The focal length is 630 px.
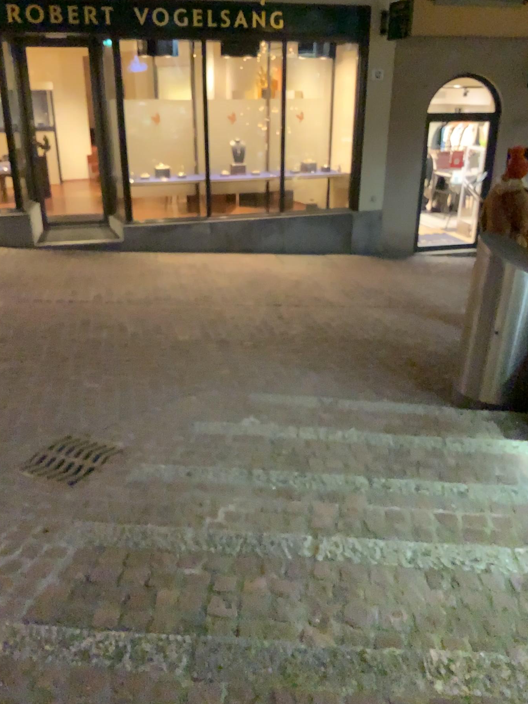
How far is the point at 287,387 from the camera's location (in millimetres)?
4486

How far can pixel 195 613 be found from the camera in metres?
2.05

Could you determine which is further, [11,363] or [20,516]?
[11,363]

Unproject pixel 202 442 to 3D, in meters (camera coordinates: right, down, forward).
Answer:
(-0.34, 0.50, 3.48)

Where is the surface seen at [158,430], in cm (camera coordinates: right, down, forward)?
(-61, 45, 361)

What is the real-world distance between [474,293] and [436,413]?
0.85m

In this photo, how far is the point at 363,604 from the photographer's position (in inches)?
82.0

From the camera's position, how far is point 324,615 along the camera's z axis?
2028 mm

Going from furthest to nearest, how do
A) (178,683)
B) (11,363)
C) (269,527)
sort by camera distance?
(11,363) → (269,527) → (178,683)

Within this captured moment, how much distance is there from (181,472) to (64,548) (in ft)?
2.63

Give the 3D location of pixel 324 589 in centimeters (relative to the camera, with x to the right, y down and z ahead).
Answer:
(21, 81, 217)

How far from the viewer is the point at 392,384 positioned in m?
4.69

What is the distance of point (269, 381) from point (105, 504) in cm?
200

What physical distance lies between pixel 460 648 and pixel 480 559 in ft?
1.68

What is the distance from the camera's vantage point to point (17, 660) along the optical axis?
6.03 feet

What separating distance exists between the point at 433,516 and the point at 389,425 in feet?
3.94

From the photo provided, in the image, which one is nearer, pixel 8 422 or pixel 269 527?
pixel 269 527

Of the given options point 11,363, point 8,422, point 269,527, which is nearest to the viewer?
point 269,527

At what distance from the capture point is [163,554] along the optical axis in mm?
2383

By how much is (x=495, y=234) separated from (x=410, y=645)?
2.82 m

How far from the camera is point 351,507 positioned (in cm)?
276

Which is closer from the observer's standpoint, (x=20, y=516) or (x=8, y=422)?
(x=20, y=516)

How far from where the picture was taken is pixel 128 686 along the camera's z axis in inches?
68.2
